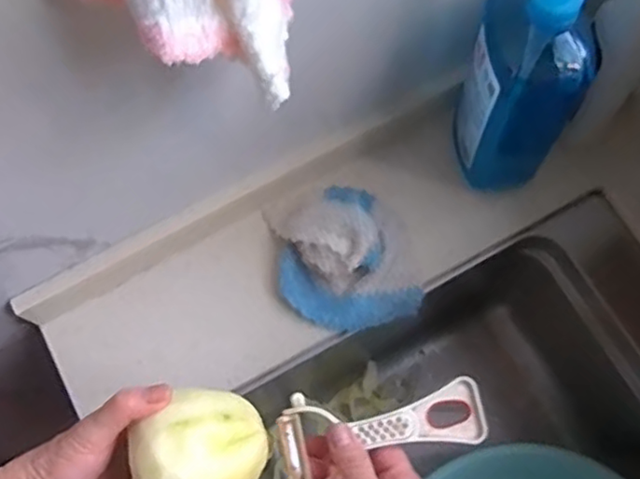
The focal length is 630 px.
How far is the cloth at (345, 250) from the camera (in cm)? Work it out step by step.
Endpoints: (316, 187), (363, 329)
True size: about 13.7 cm
Size in pixels = sqrt((363 - 316)^2 + (329 - 187)^2) = 150 px
Distance from the camera = focal length * true size / size in pixels = 630 * 13.7 / 150 = 57.5 cm
